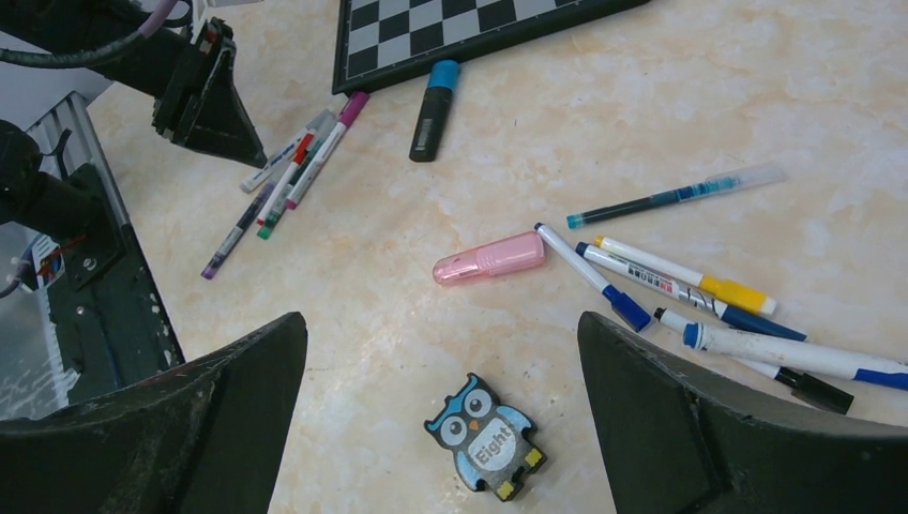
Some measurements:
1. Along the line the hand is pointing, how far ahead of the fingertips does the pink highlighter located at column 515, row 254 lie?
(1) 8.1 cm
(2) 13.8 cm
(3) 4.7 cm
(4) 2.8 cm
2
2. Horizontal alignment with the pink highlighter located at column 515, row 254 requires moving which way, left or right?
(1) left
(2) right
2
